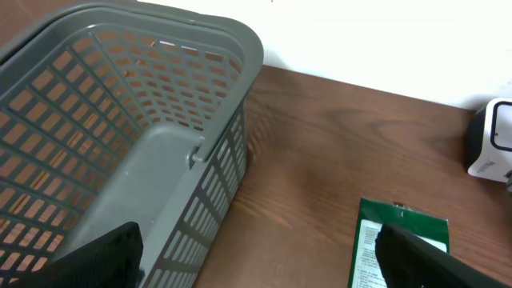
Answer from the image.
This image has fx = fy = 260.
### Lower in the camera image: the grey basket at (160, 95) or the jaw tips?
the jaw tips

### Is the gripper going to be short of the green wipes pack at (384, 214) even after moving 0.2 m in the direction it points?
yep

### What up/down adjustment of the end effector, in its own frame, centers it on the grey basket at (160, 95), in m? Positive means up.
-0.05

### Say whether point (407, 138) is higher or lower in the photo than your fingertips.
higher

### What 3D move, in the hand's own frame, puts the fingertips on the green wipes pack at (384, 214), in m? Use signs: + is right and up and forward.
+0.22, -0.23, +0.28

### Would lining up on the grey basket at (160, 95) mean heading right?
nope

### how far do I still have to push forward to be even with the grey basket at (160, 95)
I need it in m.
0.39

